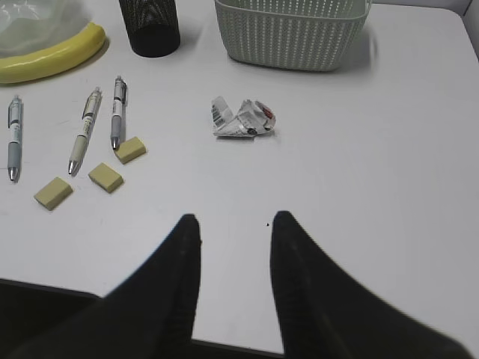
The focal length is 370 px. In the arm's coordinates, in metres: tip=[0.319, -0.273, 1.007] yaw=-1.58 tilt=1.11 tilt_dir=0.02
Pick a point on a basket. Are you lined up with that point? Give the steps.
Basket: at (307, 35)
Going straight down, the gripper lands: below the image
Gap right in the image ~ 0.084 m
Gap up in the image ~ 0.360 m
Image right, in the arm's axes = (cos(yaw), sin(yaw)) = (cos(-1.58), sin(-1.58)) = (-0.009, -1.000)
Image up, in the arm's axes = (-sin(yaw), cos(yaw)) = (1.000, -0.009)
Move = gap right * image right + gap up * image up = 0.084 * (-0.009, -1.000) + 0.360 * (1.000, -0.009) = (0.359, -0.087) m
New position = tip + move = (0.319, -0.273) + (0.359, -0.087) = (0.678, -0.360) m
Distance to move = sqrt(0.359**2 + (-0.087)**2) = 0.369 m
Lined up (within 0.02 m)? 0.369 >= 0.02, so no
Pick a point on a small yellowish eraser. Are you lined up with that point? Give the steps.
Small yellowish eraser: at (52, 194)
Going straight down, the gripper lands: below the image
Gap right in the image ~ -0.197 m
Gap up in the image ~ 0.162 m
Image right, in the arm's axes = (cos(yaw), sin(yaw)) = (cos(-1.58), sin(-1.58)) = (-0.009, -1.000)
Image up, in the arm's axes = (-sin(yaw), cos(yaw)) = (1.000, -0.009)
Move = gap right * image right + gap up * image up = -0.197 * (-0.009, -1.000) + 0.162 * (1.000, -0.009) = (0.164, 0.196) m
New position = tip + move = (0.319, -0.273) + (0.164, 0.196) = (0.483, -0.077) m
Distance to move = sqrt(0.164**2 + 0.196**2) = 0.256 m
Lined up (within 0.02 m)? 0.256 >= 0.02, so no
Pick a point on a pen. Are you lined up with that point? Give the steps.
Pen: at (92, 106)
Going straight down, the gripper lands: below the image
Gap right in the image ~ -0.188 m
Gap up in the image ~ 0.294 m
Image right, in the arm's axes = (cos(yaw), sin(yaw)) = (cos(-1.58), sin(-1.58)) = (-0.009, -1.000)
Image up, in the arm's axes = (-sin(yaw), cos(yaw)) = (1.000, -0.009)
Move = gap right * image right + gap up * image up = -0.188 * (-0.009, -1.000) + 0.294 * (1.000, -0.009) = (0.296, 0.185) m
New position = tip + move = (0.319, -0.273) + (0.296, 0.185) = (0.615, -0.088) m
Distance to move = sqrt(0.296**2 + 0.185**2) = 0.349 m
Lined up (within 0.02 m)? 0.349 >= 0.02, so no
